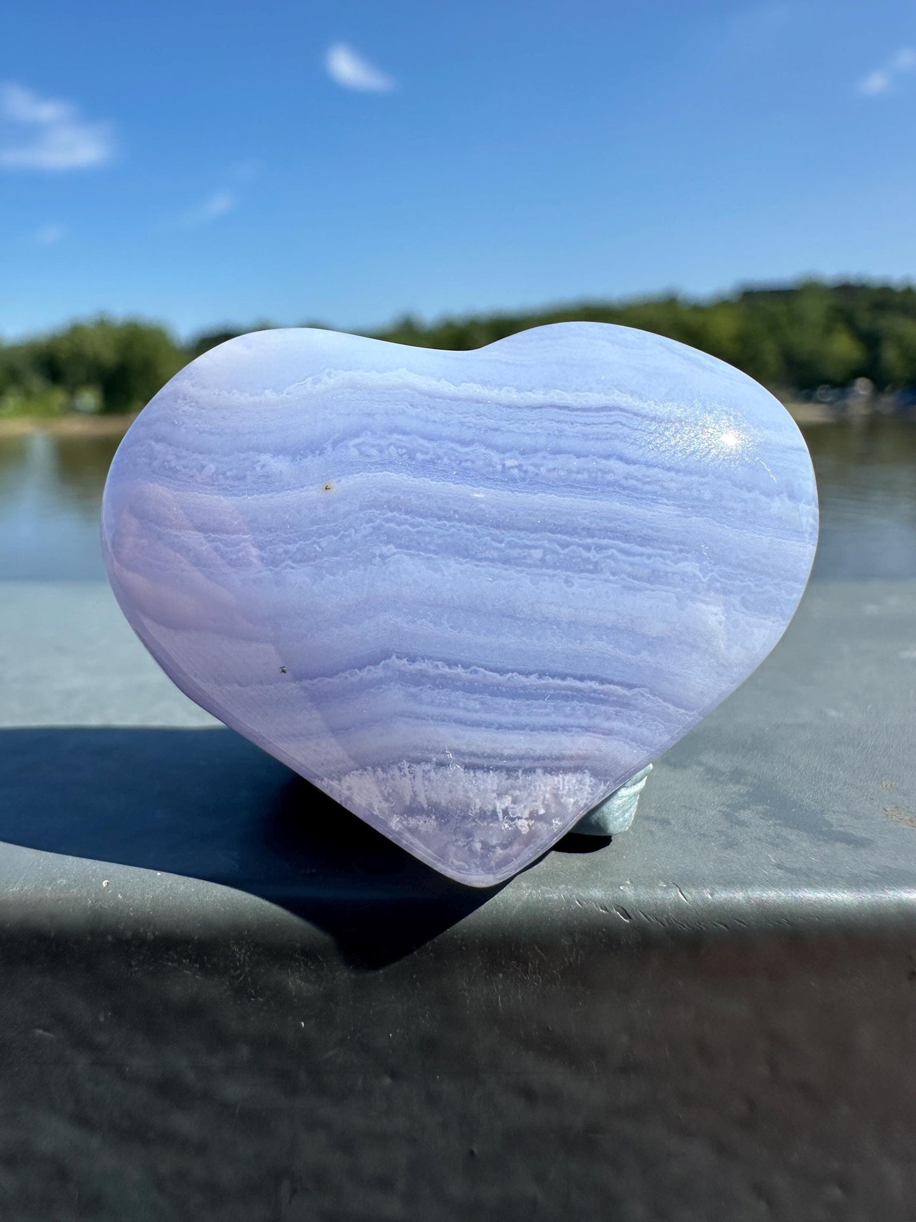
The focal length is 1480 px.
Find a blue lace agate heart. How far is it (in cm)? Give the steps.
Pixel: (459, 567)
Edge pixels: (108, 562), (806, 567)
Apparent span = √((806 - 108)² + (567 - 562)²) = 698 px
True span ≈ 6.3 cm
Distance = focal length · true span / apparent span = 1480 · 6.3 / 698 = 13.4 cm
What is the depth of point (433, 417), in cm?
13.5
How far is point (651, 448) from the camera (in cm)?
13.4
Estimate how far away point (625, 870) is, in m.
0.14
